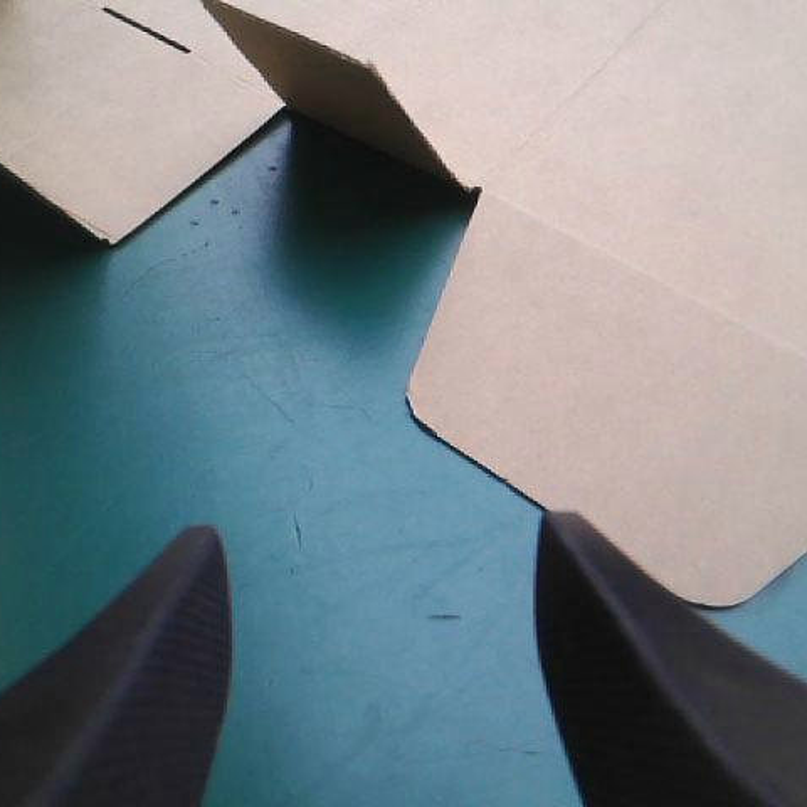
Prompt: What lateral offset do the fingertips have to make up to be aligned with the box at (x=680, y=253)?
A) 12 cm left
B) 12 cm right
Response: B

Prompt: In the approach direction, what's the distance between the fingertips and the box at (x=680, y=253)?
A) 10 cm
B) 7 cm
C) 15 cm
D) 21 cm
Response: D

